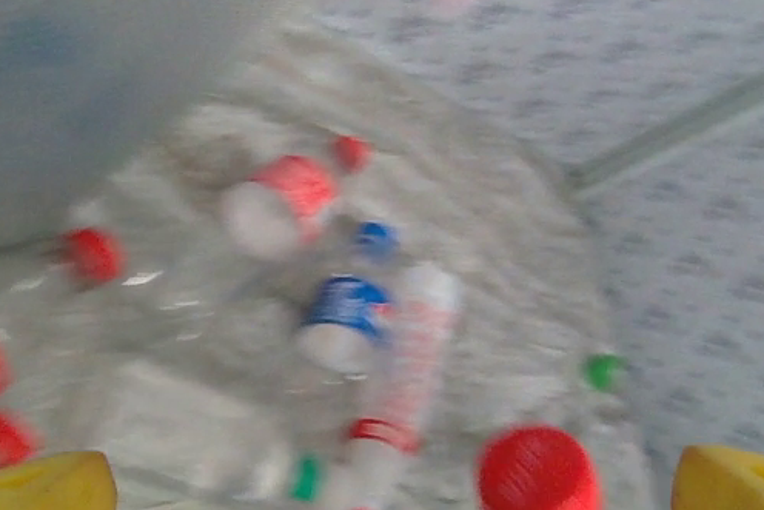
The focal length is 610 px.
I'm aiming for the red cap located at [91, 250]: left or right from here? Left.
How far forward is the red cap located at [91, 250], measured from the fingertips along where the gripper points? About 0.207 m.
